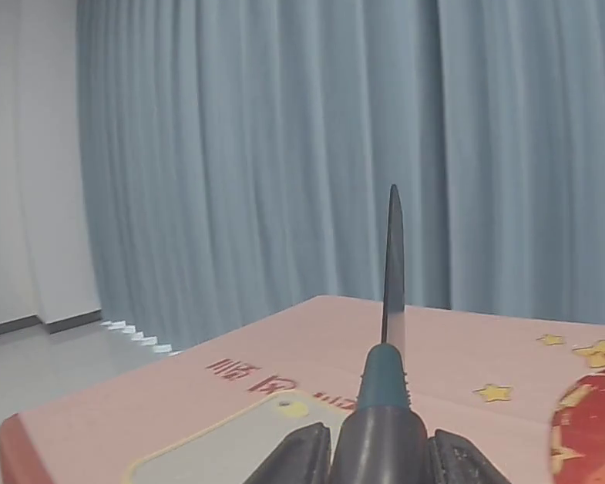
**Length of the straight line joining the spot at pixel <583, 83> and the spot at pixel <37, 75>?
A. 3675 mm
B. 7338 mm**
A.

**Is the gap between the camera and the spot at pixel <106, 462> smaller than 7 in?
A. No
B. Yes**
A.

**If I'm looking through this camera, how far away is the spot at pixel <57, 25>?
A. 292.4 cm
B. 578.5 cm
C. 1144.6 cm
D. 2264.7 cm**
A.

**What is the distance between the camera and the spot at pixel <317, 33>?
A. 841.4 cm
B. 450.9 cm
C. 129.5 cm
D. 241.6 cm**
C.

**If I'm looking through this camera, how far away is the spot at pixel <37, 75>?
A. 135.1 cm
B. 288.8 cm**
B.

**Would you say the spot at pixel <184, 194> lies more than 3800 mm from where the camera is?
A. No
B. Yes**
A.

